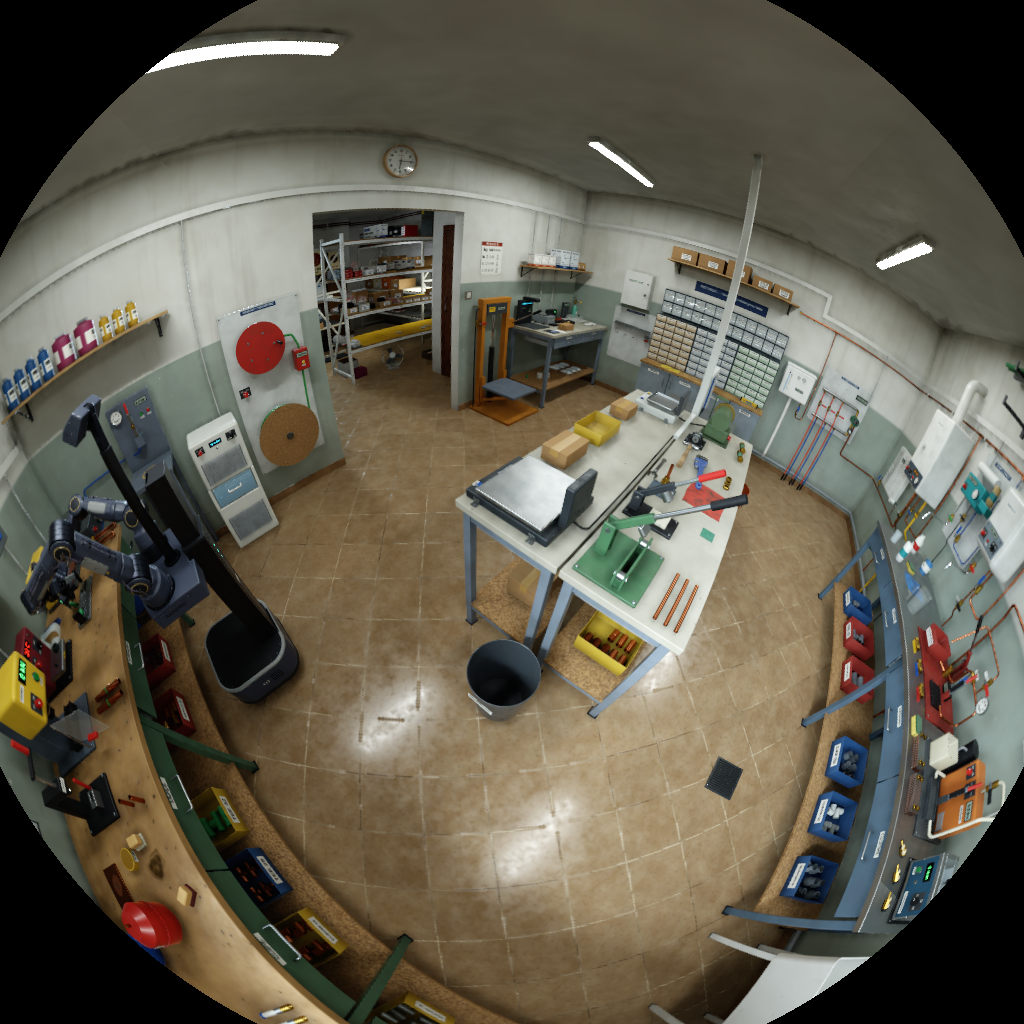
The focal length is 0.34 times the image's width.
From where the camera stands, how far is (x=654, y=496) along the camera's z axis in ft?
4.600

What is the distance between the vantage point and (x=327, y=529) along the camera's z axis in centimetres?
228.2

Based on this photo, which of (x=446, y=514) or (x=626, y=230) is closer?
(x=446, y=514)

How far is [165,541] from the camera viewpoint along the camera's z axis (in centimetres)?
82.7

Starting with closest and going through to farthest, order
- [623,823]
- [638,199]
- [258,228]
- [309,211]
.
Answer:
[623,823] < [258,228] < [309,211] < [638,199]

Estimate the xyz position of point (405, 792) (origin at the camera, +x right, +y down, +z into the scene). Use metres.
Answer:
(-0.486, 1.280, 1.154)

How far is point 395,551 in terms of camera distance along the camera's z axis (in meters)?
2.205

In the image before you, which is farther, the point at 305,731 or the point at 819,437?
the point at 819,437

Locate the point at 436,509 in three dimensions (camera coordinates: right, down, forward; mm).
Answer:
(-564, -19, 2532)

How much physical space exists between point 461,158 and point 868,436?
509.3 cm

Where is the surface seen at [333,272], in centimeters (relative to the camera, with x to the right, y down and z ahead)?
(-228.0, -305.9, 324.3)

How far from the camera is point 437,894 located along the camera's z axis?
78.8cm

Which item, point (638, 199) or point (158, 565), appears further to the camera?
point (638, 199)

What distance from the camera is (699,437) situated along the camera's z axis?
1770 millimetres

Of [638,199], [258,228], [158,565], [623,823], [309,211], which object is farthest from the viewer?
[638,199]

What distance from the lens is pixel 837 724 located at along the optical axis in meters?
1.109

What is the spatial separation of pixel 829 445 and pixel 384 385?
18.807 feet

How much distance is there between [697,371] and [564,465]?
10.537 feet

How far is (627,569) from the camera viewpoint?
1080 mm

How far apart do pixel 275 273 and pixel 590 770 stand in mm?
3415

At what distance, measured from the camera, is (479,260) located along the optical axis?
2.723 m

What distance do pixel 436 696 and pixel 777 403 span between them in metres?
4.461

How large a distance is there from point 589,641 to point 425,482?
1825 millimetres
